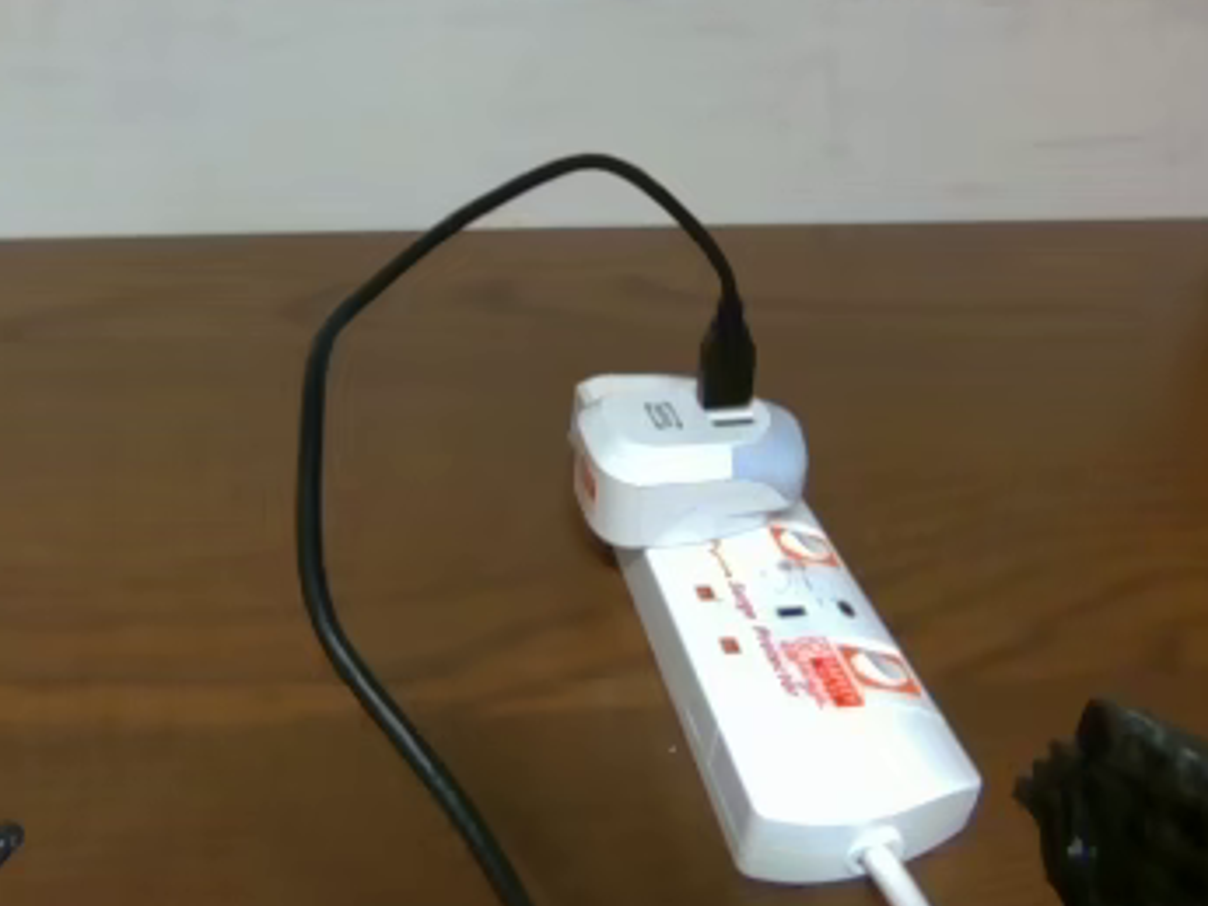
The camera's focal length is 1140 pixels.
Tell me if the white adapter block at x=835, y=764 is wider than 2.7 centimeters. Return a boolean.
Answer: True
